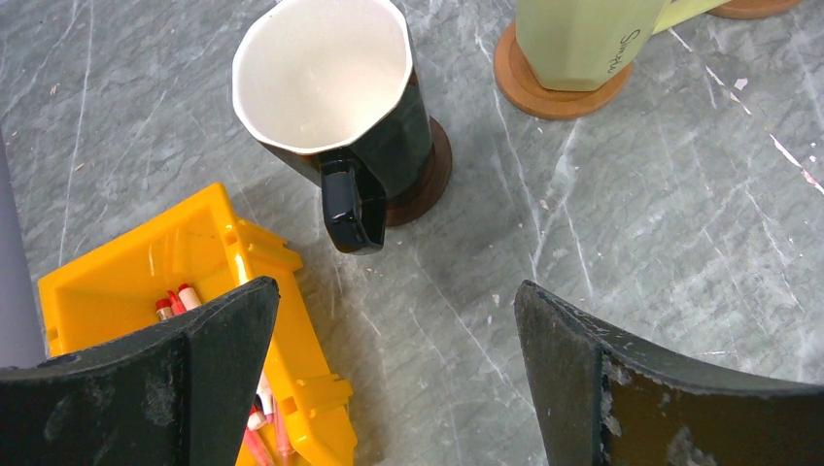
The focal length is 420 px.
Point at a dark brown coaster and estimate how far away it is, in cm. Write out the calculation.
Location: (413, 203)
Edges: (401, 224), (446, 135)
Size in pixels = √((446 − 401)² + (224 − 135)²) = 100 px
Actual size ≈ 6.9 cm
Distance from the camera = focal length × actual size ÷ size in pixels = 420 × 6.9 ÷ 100 = 29.0 cm
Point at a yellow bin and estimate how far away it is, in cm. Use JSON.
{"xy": [195, 247], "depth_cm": 25.4}
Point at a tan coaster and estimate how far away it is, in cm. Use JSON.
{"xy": [547, 104], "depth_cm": 27.5}
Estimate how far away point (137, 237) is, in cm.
22.7
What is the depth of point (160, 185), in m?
0.328
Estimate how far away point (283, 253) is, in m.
0.260
